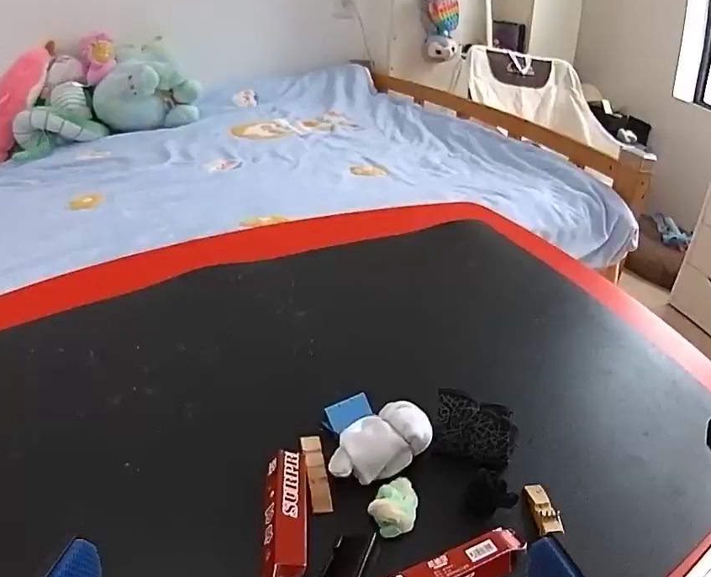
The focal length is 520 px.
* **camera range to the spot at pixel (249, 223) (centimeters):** 75
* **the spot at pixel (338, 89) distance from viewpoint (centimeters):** 159
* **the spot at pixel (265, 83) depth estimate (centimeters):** 159
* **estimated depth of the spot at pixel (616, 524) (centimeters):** 27
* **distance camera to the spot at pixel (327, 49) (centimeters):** 168
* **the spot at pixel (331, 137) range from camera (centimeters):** 122
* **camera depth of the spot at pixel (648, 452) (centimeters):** 33
